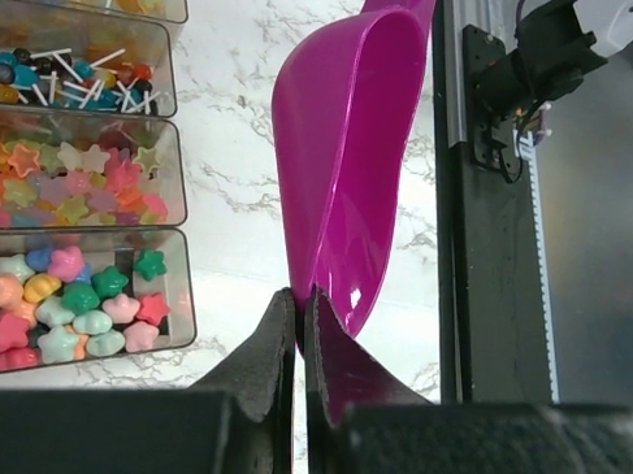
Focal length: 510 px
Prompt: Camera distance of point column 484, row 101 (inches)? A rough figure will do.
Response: About 24 inches

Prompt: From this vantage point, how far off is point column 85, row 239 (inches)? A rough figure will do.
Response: About 13 inches

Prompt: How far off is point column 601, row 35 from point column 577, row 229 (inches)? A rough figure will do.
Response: About 10 inches

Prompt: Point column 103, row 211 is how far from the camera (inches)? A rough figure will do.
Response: About 14 inches

